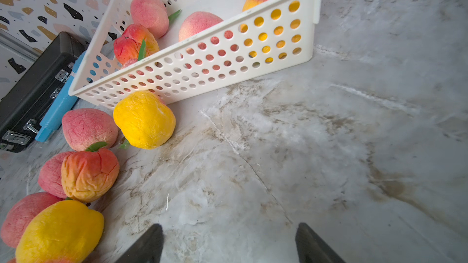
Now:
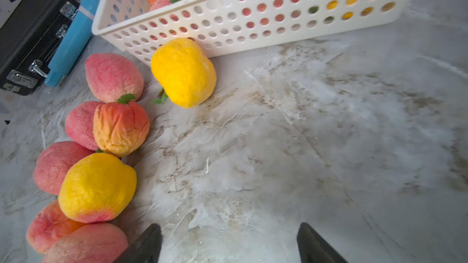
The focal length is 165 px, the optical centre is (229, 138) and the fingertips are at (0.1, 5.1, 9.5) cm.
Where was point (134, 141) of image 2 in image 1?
[101, 185]
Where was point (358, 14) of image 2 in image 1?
[277, 58]
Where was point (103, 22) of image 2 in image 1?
[79, 84]
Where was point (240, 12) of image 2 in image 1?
[192, 63]
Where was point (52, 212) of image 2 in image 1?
out of view
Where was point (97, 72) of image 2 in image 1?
[71, 125]
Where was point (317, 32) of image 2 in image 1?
[251, 74]
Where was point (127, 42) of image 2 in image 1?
[99, 98]
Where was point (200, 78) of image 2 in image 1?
[154, 122]
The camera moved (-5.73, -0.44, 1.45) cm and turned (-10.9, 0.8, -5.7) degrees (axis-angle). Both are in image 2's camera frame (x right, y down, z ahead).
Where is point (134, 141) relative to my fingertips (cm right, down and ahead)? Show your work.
Same point in image 1: (101, 185)
Lens distortion: small
Without the rotation = (101, 185) rotated by (10.9, -0.8, 5.7) degrees = (98, 140)
Shift in x = 98 - 134 = -36 px
Pixels from centre = 98 - 229 = -131 px
Depth = (focal length * move right - pixels from centre * move ahead) / shift = (165 * (-5.73) - (-131) * 1.45) / (-36) = (-945.45 - (-189.95)) / (-36) = -755.5 / (-36) = 21.0 cm
Right of the camera = (x - centre x) * depth / focal length = (134 - 229) * 21.0 / 165 = -12.1 cm
Down from the camera = (y - centre y) * depth / focal length = (141 - 138) * 21.0 / 165 = 0.4 cm
From the fingertips = (right, down, depth) - fingertips = (-12.1, 0.4, 21.0) - (0.1, 5.1, 9.5) = (-12.2, -4.7, 11.5) cm
Would the fingertips close on that exact spot? no
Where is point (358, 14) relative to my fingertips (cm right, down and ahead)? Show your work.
Same point in image 1: (277, 58)
Lens distortion: small
Without the rotation = (277, 58) rotated by (10.9, -0.8, 5.7) degrees = (290, 21)
Shift in x = 290 - 358 = -68 px
Pixels from centre = 290 - 229 = 61 px
Depth = (focal length * move right - pixels from centre * move ahead) / shift = (165 * (-5.73) - 61 * 1.45) / (-68) = (-945.45 - 88.45) / (-68) = -1033.9 / (-68) = 15.2 cm
Right of the camera ≈ 12.0 cm
Down from the camera ≈ -10.7 cm
From the fingertips = (right, down, depth) - fingertips = (12.0, -10.7, 15.2) - (0.1, 5.1, 9.5) = (11.9, -15.8, 5.7) cm
Would the fingertips close on that exact spot? no
